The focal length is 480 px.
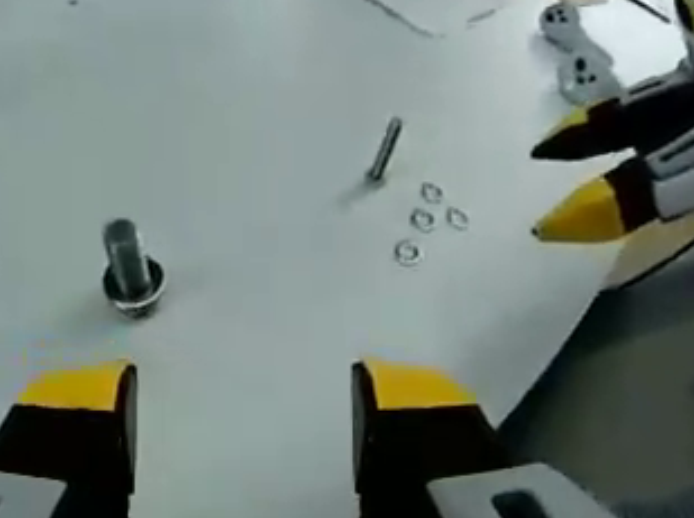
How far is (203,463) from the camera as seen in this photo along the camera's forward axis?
9.02 inches

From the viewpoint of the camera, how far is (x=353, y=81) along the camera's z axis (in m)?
0.438

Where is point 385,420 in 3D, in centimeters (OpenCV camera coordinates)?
(0.9, 3.3, 9.4)

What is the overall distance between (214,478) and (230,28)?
430 millimetres

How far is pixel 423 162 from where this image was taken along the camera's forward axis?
39.4 cm

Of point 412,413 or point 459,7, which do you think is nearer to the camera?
point 412,413

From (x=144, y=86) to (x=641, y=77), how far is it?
0.748m

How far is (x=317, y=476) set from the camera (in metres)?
0.241

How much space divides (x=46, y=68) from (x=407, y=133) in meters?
0.348

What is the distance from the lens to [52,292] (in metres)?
0.253

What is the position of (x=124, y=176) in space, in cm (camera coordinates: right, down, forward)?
(-16.0, -5.7, 31.4)

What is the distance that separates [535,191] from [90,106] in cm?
40.0

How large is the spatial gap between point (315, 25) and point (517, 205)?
0.974ft

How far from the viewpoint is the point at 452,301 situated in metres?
0.324

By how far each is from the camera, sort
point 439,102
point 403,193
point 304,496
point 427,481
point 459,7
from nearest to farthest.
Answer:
point 427,481
point 304,496
point 403,193
point 439,102
point 459,7

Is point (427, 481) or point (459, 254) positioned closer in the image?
point (427, 481)

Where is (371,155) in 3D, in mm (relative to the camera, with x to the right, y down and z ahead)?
(21, -83, 383)

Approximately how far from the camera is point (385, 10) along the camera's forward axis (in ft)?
1.788

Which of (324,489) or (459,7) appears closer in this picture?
(324,489)

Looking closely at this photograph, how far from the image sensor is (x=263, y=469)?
236mm

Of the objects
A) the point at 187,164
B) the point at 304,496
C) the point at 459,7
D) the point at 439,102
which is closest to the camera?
the point at 304,496

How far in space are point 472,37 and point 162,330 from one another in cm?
51.7

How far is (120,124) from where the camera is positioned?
34.0cm
